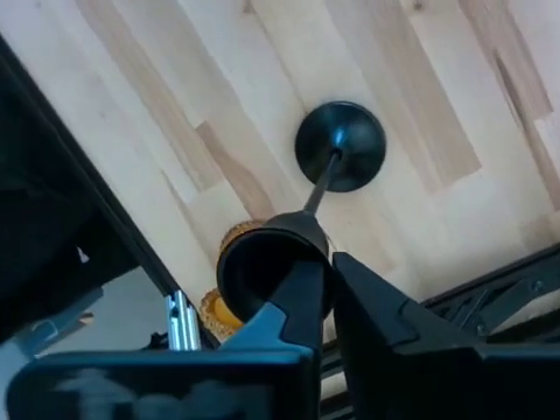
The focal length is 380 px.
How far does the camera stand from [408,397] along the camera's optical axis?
0.179ft

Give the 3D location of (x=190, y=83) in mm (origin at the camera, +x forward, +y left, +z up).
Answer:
(298, 69, 98)

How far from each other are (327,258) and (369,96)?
8.17 inches

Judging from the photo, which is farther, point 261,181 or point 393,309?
point 261,181

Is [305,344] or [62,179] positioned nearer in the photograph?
[305,344]

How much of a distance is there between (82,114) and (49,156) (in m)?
0.11

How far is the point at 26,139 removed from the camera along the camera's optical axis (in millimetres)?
395

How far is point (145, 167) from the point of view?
327 mm

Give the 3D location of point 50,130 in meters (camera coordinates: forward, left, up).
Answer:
(0.332, 0.195, 0.068)

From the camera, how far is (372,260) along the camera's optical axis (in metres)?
0.31

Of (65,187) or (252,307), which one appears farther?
(65,187)

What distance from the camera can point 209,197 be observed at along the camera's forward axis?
324mm

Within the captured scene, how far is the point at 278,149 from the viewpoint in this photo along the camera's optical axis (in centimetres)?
30.1

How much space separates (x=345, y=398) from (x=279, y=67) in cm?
29.1

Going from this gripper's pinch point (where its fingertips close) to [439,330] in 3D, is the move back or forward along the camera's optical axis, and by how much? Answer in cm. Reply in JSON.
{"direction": "back", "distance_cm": 4.6}

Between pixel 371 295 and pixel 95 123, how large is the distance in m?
0.31

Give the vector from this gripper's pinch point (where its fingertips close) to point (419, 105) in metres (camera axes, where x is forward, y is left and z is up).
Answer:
(0.162, -0.085, 0.094)

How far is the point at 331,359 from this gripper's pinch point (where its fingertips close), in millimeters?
246

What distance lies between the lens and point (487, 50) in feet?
0.83

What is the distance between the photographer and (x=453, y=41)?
255mm

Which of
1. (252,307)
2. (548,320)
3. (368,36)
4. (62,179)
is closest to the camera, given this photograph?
(252,307)

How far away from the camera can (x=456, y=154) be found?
27.5cm

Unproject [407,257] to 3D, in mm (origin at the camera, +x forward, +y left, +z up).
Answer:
(305, -104, -39)

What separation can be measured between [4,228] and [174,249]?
344 mm

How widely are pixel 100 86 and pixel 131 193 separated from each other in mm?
89

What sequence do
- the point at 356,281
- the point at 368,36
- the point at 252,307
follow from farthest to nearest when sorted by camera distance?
the point at 368,36 > the point at 252,307 > the point at 356,281

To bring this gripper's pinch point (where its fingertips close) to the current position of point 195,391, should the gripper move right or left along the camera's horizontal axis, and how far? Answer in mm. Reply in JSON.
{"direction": "left", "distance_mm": 24}
